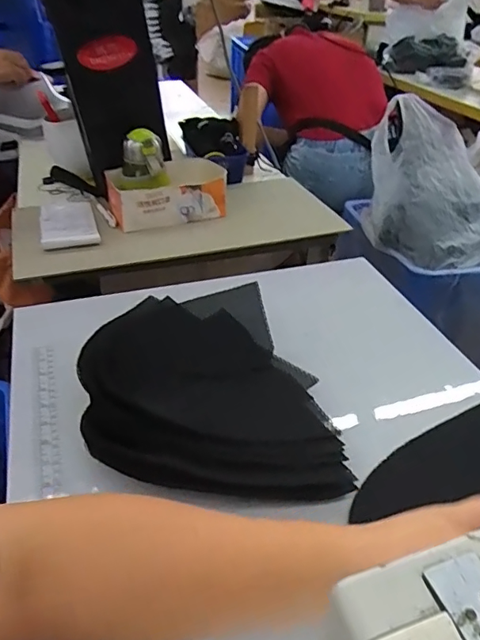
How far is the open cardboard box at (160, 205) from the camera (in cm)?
85.4
